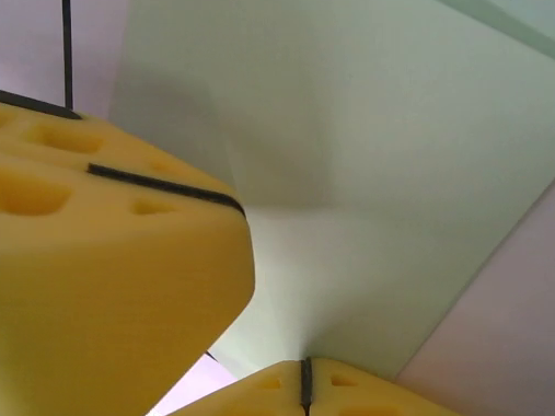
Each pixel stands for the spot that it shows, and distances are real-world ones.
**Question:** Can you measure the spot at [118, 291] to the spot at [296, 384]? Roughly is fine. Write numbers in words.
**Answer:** Four centimetres.

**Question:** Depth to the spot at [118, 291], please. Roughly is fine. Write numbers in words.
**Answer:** Five centimetres.

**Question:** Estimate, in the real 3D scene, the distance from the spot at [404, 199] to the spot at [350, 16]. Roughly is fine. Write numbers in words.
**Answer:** Three centimetres.

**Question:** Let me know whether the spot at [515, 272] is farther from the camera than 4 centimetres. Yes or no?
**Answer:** Yes.

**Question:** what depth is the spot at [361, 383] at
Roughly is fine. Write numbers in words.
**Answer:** Eight centimetres.

